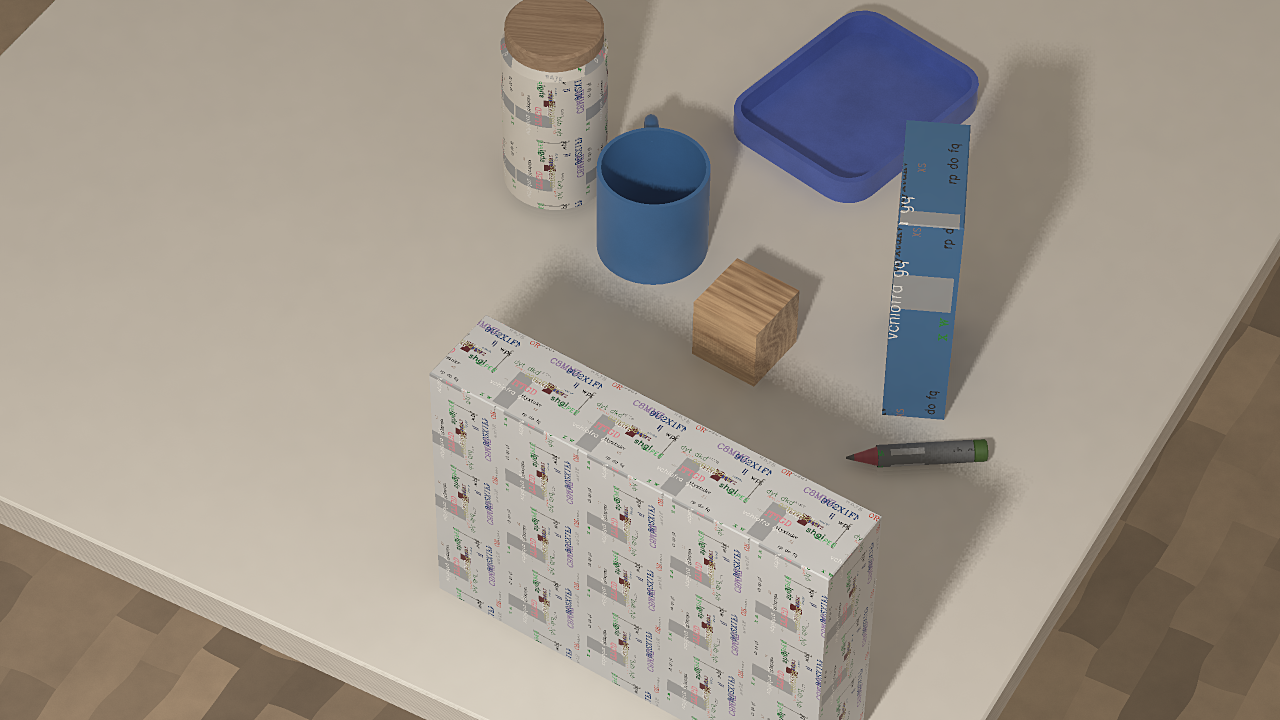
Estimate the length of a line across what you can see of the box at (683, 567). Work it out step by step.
Physical size ≈ 30.1 cm
Endpoints: (433, 440), (868, 662)
Size in pixels = √((868 - 433)² + (662 - 440)²) = 488 px
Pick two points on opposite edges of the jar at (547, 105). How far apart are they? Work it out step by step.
Physical size ≈ 7.3 cm
Endpoints: (502, 105), (607, 105)
Size in pixels = 607 - 502 = 105 px
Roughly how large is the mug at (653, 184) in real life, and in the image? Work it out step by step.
Physical size ≈ 12.0 cm
Endpoints: (652, 284), (654, 115)
Size in pixels = √((654 - 652)² + (284 - 115)²) = 169 px
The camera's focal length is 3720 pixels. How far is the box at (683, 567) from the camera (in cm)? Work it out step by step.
Depth = focal length × physical size / size in pixels = 3720 × 30.1 / 488 = 229.5 cm
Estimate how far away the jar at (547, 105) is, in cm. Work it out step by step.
Depth = focal length × physical size / size in pixels = 3720 × 7.3 / 105 = 258.6 cm
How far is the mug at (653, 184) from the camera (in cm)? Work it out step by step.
Depth = focal length × physical size / size in pixels = 3720 × 12.0 / 169 = 264.1 cm
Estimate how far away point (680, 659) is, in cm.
229.8
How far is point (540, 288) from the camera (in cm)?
259.4
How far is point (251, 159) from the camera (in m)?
2.677
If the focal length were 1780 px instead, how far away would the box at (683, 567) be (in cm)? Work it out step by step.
Depth = focal length × physical size / size in pixels = 1780 × 30.1 / 488 = 109.8 cm
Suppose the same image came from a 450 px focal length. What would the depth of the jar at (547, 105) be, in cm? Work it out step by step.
Depth = focal length × physical size / size in pixels = 450 × 7.3 / 105 = 31.3 cm
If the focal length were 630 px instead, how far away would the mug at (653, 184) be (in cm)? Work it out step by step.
Depth = focal length × physical size / size in pixels = 630 × 12.0 / 169 = 44.7 cm
